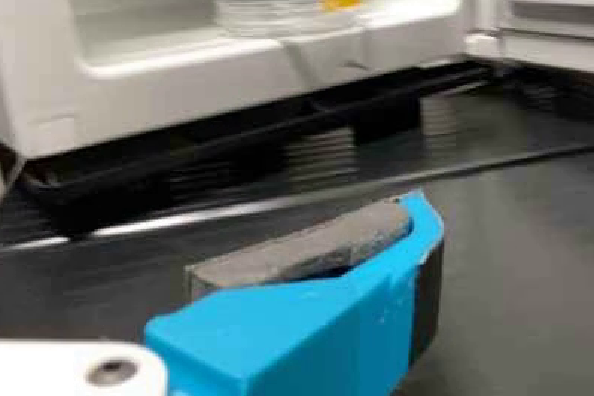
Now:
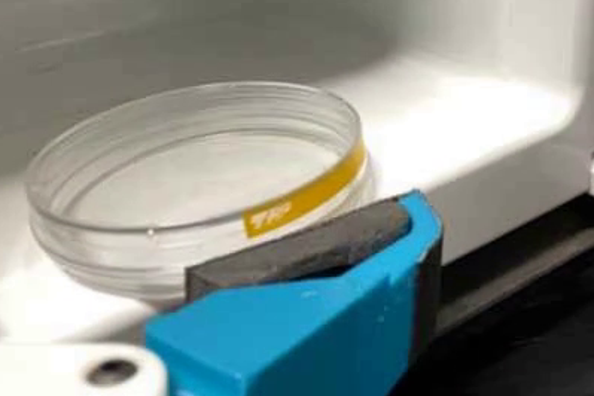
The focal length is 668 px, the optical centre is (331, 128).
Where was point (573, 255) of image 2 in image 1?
[459, 77]
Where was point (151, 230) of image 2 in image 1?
[285, 5]
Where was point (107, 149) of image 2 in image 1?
[238, 8]
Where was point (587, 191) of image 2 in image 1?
[464, 51]
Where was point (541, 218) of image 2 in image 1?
[444, 65]
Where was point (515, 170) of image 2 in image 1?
[430, 28]
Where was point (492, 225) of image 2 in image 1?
[419, 55]
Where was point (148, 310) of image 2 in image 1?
[279, 44]
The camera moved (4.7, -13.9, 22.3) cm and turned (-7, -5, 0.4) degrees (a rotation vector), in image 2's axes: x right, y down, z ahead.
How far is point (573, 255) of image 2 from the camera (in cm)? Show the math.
Match in image 1: (459, 77)
Lens distortion: small
With the camera's turn undone = (459, 77) rotated by (7, 5, -0.4) degrees = (523, -9)
Shift in y = -9 - 255 = -264 px
Pixels from centre = -9 - 128 = -137 px
Depth = (focal length · move down - pixels from centre · move ahead) / shift = (668 · (-13.9) - (-137) · 22.3) / (-264) = (-9285.2 - (-3055.1)) / (-264) = -6230.1 / (-264) = 23.6 cm
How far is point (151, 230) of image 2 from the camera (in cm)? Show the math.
Match in image 1: (285, 5)
Lens distortion: small
With the camera's turn undone = (285, 5) rotated by (7, 5, -0.4) degrees = (342, -81)
Shift in y = -81 - 230 = -311 px
Pixels from centre = -81 - 128 = -209 px
Depth = (focal length · move down - pixels from centre · move ahead) / shift = (668 · (-13.9) - (-209) · 22.3) / (-311) = (-9285.2 - (-4660.7)) / (-311) = -4624.5 / (-311) = 14.9 cm
